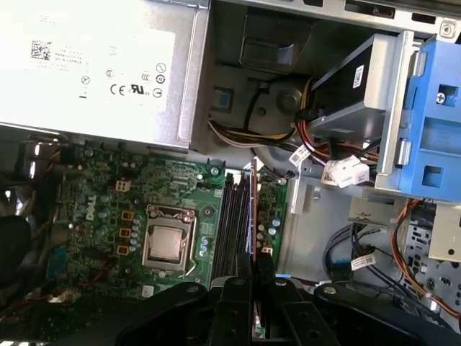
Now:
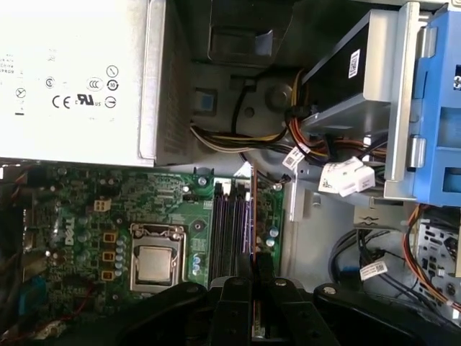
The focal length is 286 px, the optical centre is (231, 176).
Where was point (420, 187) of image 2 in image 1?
[404, 180]
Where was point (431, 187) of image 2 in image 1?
[413, 181]
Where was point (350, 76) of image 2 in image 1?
[354, 86]
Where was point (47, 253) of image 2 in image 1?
[70, 225]
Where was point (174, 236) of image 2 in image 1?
[186, 218]
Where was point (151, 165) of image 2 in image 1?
[186, 147]
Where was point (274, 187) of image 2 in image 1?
[279, 181]
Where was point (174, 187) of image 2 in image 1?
[189, 175]
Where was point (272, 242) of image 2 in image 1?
[274, 231]
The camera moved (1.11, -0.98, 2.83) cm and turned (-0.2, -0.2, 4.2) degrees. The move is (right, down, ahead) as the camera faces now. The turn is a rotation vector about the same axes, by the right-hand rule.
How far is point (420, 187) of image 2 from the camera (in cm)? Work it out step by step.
Same point in image 1: (404, 180)
Lens distortion: small
Without the rotation = (404, 180) rotated by (0.2, 0.2, -4.2) degrees = (405, 166)
Shift in y = 166 - 187 = -21 px
Pixels from centre = 166 - 176 = -10 px
Depth = (focal length · move down - pixels from centre · move ahead) / shift = (286 · (-0.98) - (-10) · 2.83) / (-21) = (-280.28 - (-28.3)) / (-21) = -251.98 / (-21) = 12.0 cm
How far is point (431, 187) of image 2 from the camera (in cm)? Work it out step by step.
Same point in image 1: (413, 181)
Lens distortion: small
Without the rotation = (413, 181) rotated by (0.2, 0.2, -4.2) degrees = (414, 167)
Shift in y = 167 - 187 = -20 px
Pixels from centre = 167 - 176 = -9 px
Depth = (focal length · move down - pixels from centre · move ahead) / shift = (286 · (-0.98) - (-9) · 2.83) / (-20) = (-280.28 - (-25.47)) / (-20) = -254.81 / (-20) = 12.7 cm
